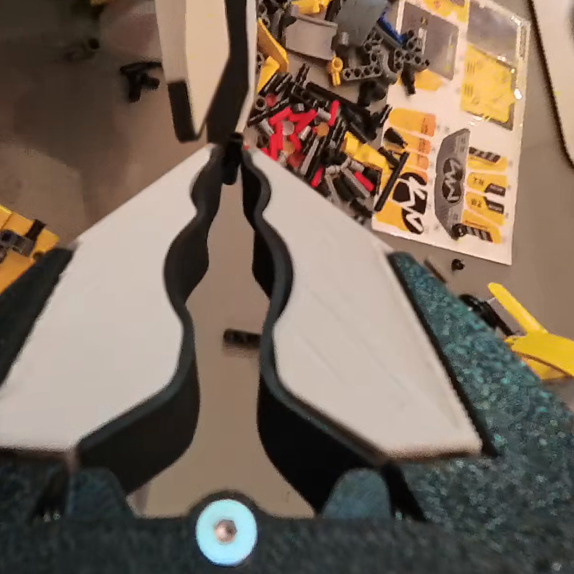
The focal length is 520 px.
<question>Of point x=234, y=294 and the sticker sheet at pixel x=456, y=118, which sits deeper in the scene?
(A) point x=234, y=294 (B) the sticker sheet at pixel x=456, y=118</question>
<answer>B</answer>
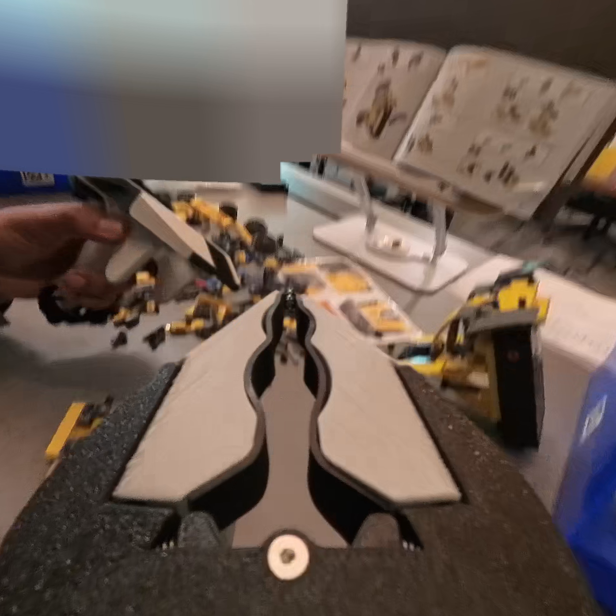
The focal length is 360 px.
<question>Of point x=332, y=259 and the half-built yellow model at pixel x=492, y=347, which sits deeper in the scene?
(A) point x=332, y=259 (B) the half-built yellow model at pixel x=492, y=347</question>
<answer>A</answer>
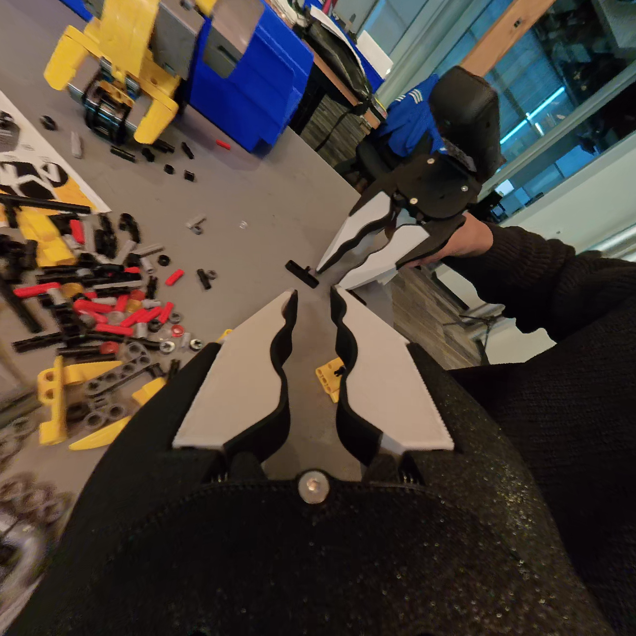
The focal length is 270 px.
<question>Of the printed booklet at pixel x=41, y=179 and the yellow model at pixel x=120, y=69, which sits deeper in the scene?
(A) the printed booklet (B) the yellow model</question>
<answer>B</answer>
